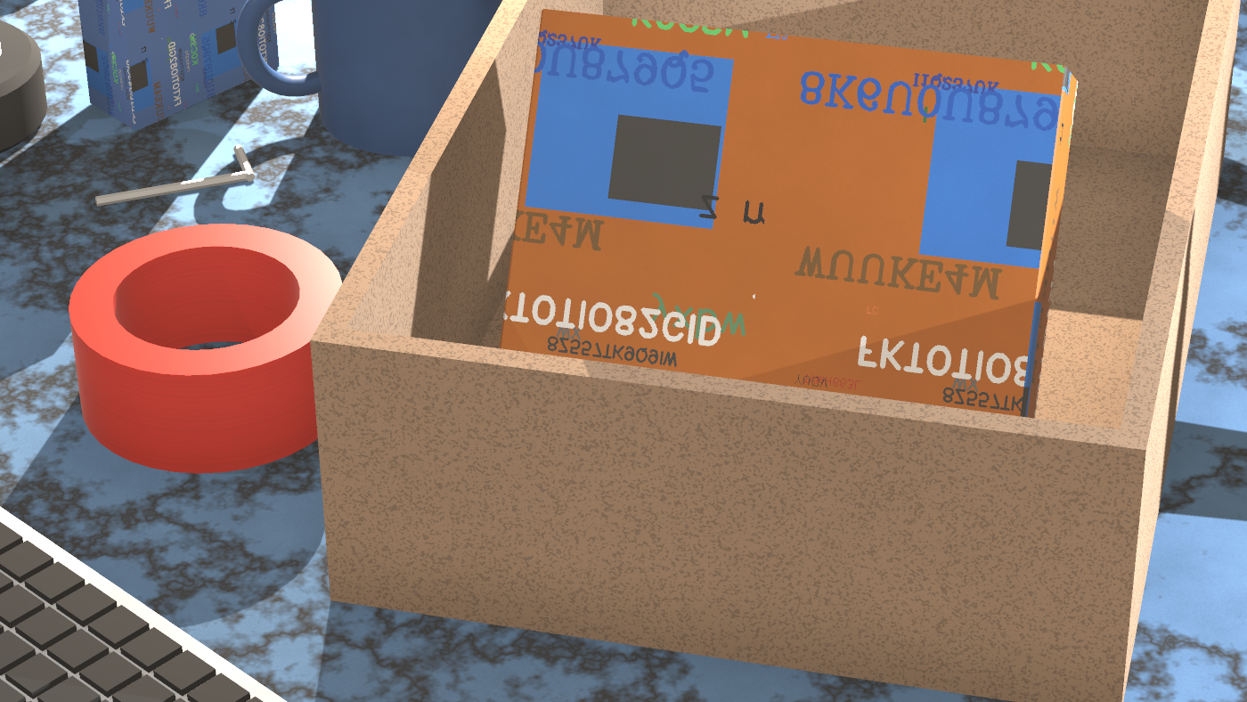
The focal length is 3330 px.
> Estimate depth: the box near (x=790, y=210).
1.26 m.
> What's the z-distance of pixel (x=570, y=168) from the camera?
1.28 m.
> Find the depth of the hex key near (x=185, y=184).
1.51 m.
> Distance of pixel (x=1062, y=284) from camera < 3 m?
Yes.
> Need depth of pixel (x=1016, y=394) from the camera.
1.24 m.
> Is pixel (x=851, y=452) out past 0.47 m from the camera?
Yes.
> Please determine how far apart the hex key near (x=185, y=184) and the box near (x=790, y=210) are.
0.36 m.
